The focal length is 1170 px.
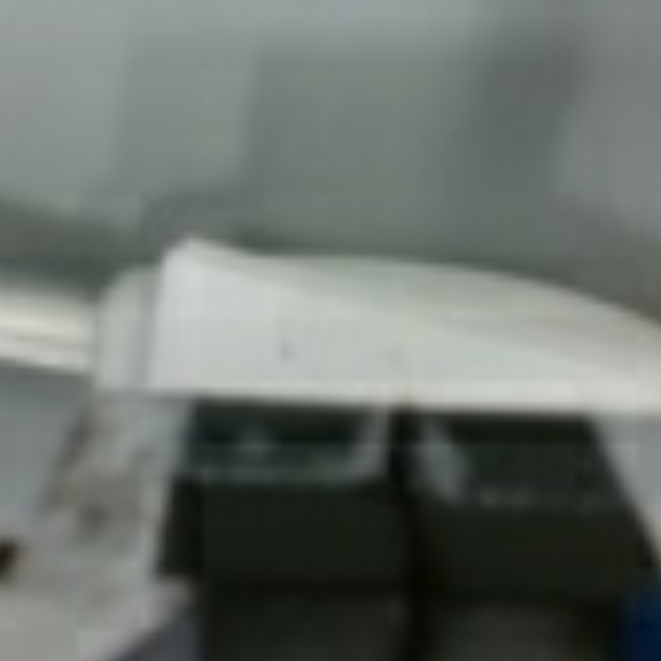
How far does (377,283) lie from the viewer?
0.108 metres

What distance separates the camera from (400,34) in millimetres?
108

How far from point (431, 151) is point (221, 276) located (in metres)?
0.025

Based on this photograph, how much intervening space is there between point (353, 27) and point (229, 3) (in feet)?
0.038

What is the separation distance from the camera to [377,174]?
4.47 inches

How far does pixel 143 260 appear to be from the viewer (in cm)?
11.8

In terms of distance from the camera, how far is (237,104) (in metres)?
0.111

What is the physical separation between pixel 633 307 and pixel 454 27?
3.3 centimetres

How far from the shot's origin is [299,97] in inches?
4.36

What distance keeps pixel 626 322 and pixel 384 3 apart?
1.48 inches

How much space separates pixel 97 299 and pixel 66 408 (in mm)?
18

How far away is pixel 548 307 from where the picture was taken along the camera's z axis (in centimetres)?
11.2

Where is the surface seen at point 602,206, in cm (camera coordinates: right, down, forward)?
(2.6, -1.2, 11.4)

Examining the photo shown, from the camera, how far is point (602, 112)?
0.361ft

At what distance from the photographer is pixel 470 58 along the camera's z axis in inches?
4.27

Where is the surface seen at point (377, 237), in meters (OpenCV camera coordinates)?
(0.005, -0.009, 0.116)

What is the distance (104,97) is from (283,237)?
2.2cm

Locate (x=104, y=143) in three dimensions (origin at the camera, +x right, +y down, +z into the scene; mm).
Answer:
(-22, -18, 114)
